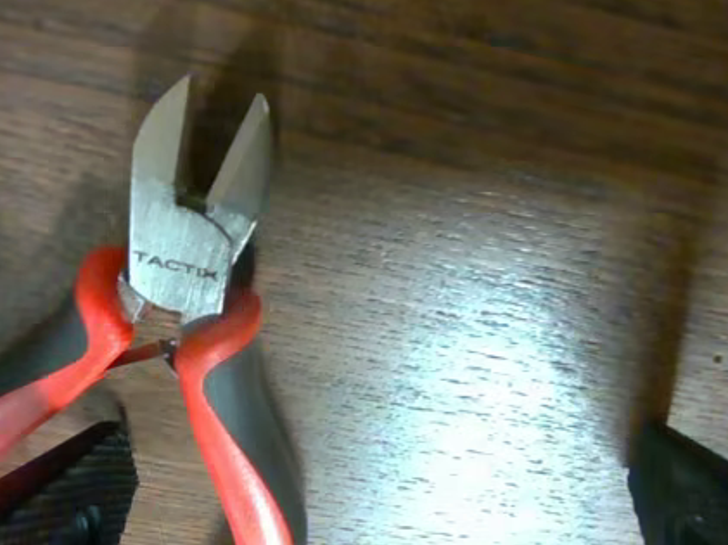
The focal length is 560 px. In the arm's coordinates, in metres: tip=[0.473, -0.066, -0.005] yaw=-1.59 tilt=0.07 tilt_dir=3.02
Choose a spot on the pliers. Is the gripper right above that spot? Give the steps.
Pliers: at (191, 224)
Where the gripper would land: (374, 439)
Error right in the picture ~ -0.022 m
Error up in the picture ~ 0.047 m
Picture right, in the arm's axes = (cos(yaw), sin(yaw)) = (cos(-1.59), sin(-1.59)) = (-0.019, -1.000)
Picture up, in the arm's axes = (-sin(yaw), cos(yaw)) = (1.000, -0.019)
Move = error right * picture right + error up * picture up = -0.022 * (-0.019, -1.000) + 0.047 * (1.000, -0.019) = (0.047, 0.021) m
Goal = tip + move = (0.473, -0.066) + (0.047, 0.021) = (0.520, -0.045) m
Distance to move = sqrt(0.047**2 + 0.021**2) = 0.051 m
Lined up (within 0.02 m)? 0.051 >= 0.02, so no
